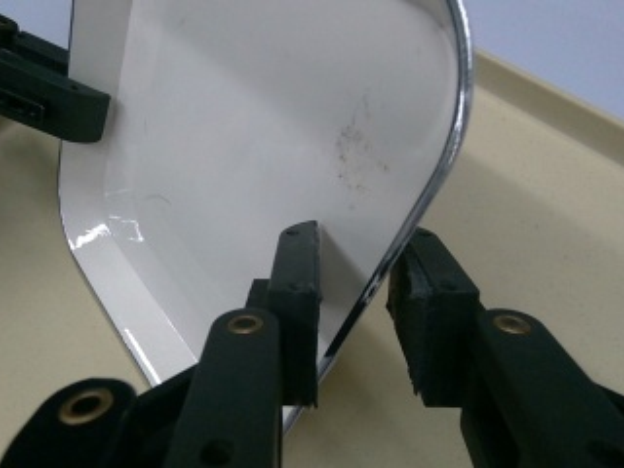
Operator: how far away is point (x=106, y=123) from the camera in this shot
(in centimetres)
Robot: 17.8
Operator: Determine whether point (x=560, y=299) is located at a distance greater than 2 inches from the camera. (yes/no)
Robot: Yes
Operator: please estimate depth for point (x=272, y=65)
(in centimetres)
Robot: 11.6
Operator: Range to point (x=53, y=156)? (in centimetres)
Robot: 23.1
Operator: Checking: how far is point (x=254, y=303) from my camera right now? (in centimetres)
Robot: 8.1
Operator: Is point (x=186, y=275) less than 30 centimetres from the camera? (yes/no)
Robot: Yes
